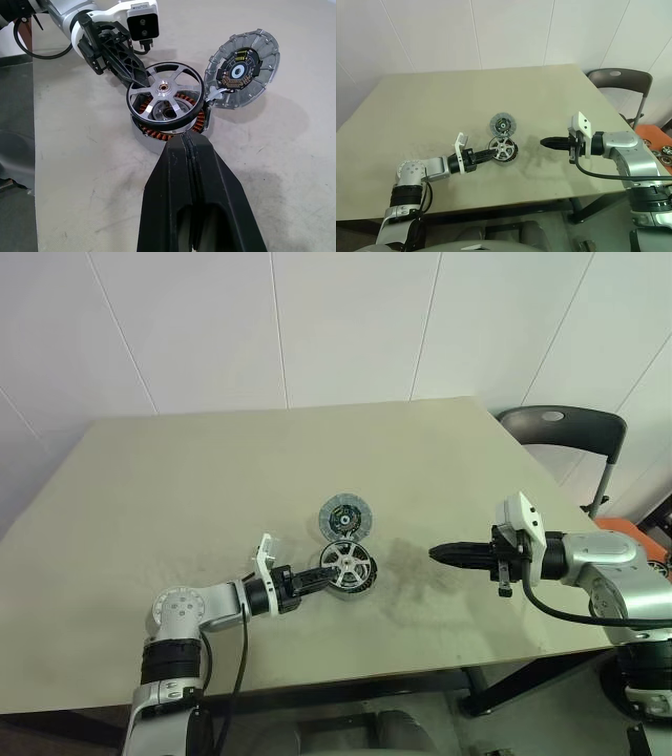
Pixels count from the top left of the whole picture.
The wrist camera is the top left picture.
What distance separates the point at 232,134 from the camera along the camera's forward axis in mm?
252

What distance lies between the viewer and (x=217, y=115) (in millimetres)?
272

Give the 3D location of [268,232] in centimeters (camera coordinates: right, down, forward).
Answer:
(9.1, 9.4, 18.0)

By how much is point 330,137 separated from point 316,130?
17 millimetres

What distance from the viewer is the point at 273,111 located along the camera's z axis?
277 mm

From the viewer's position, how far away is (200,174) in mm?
66

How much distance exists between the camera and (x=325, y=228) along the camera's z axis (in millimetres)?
183

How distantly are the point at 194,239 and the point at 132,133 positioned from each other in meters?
0.195

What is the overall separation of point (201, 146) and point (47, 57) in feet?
1.219

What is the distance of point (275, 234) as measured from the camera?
0.179 metres

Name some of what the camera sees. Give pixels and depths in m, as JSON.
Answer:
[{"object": "spoked rotor", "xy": [165, 92], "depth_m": 0.225}, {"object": "motor housing", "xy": [148, 142], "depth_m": 0.228}]

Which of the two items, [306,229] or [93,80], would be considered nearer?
[306,229]

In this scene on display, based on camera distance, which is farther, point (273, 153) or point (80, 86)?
point (80, 86)

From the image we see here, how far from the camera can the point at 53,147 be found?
24.0 cm

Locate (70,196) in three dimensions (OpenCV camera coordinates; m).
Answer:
(-0.092, 0.069, 0.203)

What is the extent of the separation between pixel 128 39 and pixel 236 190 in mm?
250

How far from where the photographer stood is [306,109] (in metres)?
0.280

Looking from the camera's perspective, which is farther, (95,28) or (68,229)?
(95,28)
